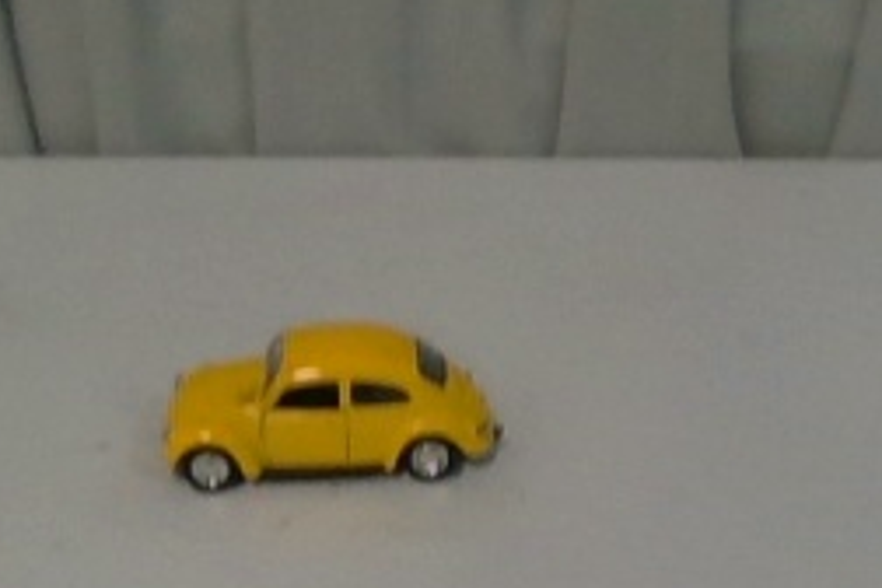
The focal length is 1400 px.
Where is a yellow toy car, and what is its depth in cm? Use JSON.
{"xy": [341, 397], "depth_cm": 45.8}
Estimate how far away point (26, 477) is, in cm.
47.1
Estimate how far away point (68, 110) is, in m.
0.672
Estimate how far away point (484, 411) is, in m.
0.474
